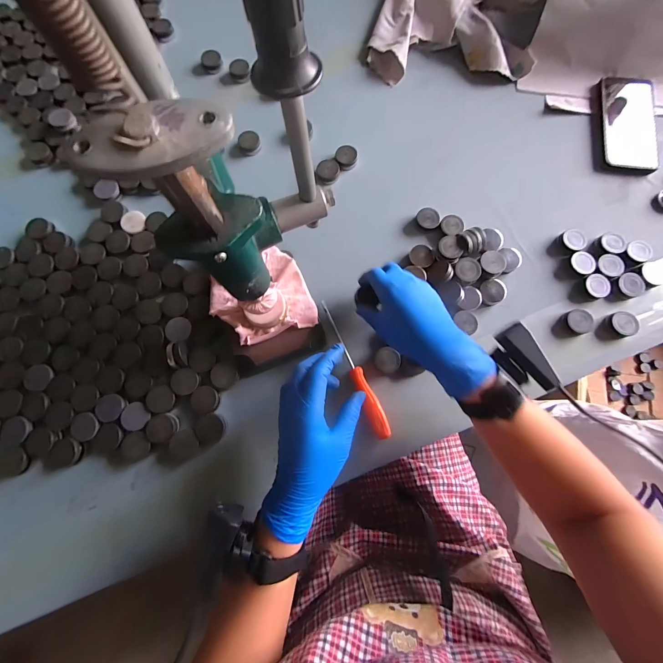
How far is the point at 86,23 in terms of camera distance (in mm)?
105

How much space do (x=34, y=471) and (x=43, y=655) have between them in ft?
3.76

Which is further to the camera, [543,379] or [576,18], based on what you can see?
[576,18]

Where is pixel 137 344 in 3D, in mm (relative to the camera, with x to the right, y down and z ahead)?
(-248, 16, 397)

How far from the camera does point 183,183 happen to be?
0.16 metres

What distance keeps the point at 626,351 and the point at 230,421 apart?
0.53m

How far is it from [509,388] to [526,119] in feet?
1.55

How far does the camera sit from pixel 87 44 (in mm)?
108

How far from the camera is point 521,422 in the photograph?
28.8 centimetres

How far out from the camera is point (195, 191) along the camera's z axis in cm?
17.1

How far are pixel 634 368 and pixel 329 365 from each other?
1345 mm

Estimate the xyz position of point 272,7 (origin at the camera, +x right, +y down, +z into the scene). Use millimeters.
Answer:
(-26, -141, 136)

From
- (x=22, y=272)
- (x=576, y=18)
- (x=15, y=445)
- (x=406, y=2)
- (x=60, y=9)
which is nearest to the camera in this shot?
(x=60, y=9)

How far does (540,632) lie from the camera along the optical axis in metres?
0.38

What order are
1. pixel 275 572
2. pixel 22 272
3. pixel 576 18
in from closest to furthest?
pixel 275 572
pixel 22 272
pixel 576 18

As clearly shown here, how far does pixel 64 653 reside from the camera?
98.2 cm

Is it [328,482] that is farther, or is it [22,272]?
[22,272]

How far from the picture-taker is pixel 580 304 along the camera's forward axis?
42.2 cm

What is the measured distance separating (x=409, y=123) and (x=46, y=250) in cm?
57.9

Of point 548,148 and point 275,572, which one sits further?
point 548,148

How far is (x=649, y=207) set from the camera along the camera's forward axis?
1.546ft

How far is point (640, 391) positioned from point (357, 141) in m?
1.27

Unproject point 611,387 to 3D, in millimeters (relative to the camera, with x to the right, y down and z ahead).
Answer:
(972, 194, 1079)
